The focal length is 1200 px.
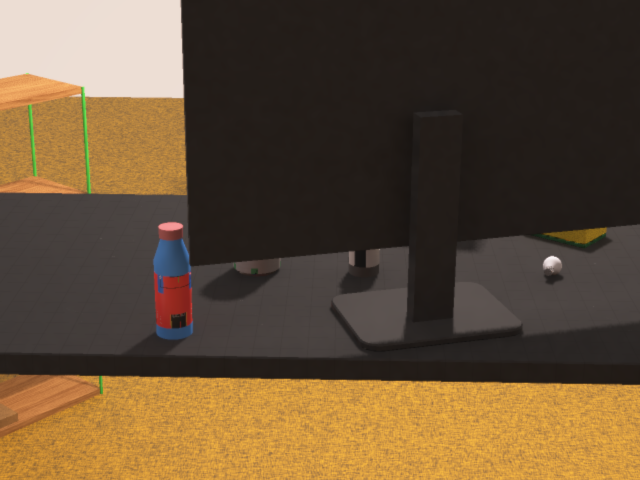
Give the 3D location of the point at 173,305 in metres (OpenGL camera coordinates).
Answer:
(-0.182, -0.082, -1.493)

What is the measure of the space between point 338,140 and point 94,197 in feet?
2.36

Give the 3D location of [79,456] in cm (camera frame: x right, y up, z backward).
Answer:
(-55.9, -50.3, -278.7)

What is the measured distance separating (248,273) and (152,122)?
13.446 ft

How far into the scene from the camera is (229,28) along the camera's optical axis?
4.508 feet

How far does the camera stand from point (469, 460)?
2.78 m

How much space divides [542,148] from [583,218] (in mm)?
121

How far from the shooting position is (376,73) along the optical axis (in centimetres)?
144.1

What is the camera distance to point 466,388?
312.5 centimetres

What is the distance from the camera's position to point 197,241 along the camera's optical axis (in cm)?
145.0

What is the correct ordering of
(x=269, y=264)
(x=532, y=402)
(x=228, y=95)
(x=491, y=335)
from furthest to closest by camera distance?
(x=532, y=402) → (x=269, y=264) → (x=491, y=335) → (x=228, y=95)

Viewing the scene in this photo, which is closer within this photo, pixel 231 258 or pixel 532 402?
pixel 231 258

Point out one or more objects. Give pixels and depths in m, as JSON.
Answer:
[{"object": "bottle", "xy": [172, 284], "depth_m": 1.483}, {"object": "monitor", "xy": [407, 140], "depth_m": 1.482}]

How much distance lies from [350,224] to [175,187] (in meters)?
3.30

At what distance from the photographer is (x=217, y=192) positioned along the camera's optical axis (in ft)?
4.71

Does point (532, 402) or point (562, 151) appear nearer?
point (562, 151)

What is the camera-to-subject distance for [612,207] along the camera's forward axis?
159.5 centimetres

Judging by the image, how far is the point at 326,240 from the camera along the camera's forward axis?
1.50 m
